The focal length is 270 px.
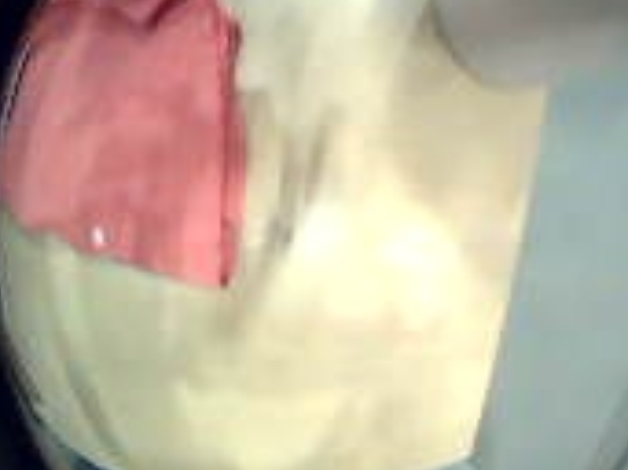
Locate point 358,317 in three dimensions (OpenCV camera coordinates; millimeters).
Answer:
(37, 78, 267)

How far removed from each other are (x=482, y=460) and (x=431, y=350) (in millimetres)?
1084

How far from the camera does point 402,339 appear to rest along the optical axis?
0.908ft

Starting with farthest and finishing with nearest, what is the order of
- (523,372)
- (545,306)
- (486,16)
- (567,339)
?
(523,372) → (545,306) → (567,339) → (486,16)

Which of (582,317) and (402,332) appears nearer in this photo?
(402,332)

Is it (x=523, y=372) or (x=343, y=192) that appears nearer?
(x=343, y=192)

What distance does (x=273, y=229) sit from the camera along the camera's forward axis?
0.24m

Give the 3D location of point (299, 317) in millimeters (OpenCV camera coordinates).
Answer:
(-16, 72, 262)

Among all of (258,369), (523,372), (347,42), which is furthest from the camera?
(523,372)

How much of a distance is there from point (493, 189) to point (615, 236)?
0.51 m

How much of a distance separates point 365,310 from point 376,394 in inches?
4.25

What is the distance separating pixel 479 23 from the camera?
156 mm

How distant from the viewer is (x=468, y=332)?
11.20 inches

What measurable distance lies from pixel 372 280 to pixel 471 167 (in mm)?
152

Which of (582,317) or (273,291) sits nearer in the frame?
(273,291)

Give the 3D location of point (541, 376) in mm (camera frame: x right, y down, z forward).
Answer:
(611, 462, 579)

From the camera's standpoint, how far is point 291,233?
9.70 inches

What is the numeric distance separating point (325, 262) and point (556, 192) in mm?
719

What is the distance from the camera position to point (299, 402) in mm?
282

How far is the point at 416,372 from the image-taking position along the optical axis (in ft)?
0.95

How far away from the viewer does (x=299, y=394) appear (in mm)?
280

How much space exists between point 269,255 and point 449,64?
23.9 centimetres

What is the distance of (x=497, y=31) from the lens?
0.14 meters
